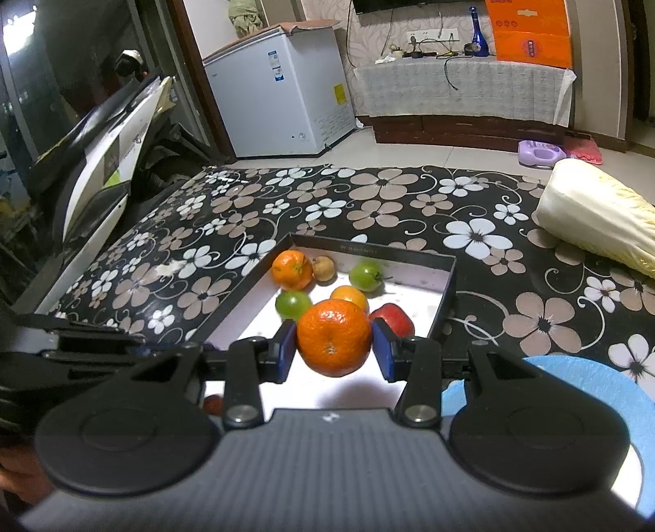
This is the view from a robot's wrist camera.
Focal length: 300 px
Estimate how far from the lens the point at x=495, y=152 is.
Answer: about 142 cm
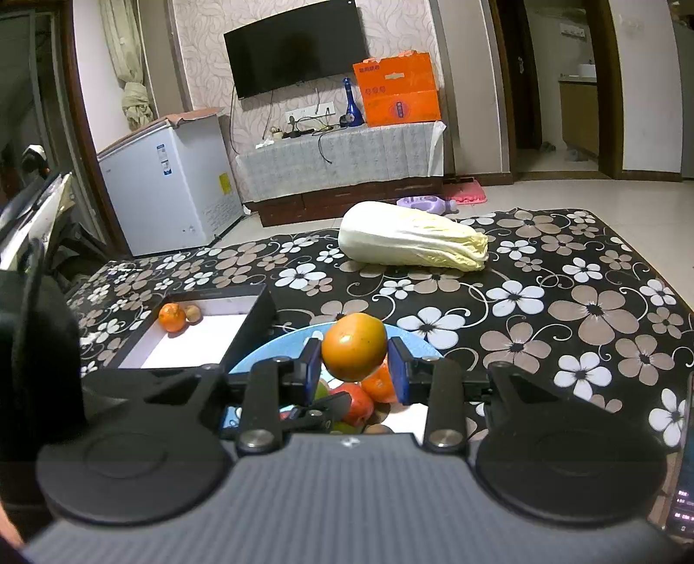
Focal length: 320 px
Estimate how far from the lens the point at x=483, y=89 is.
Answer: about 171 cm
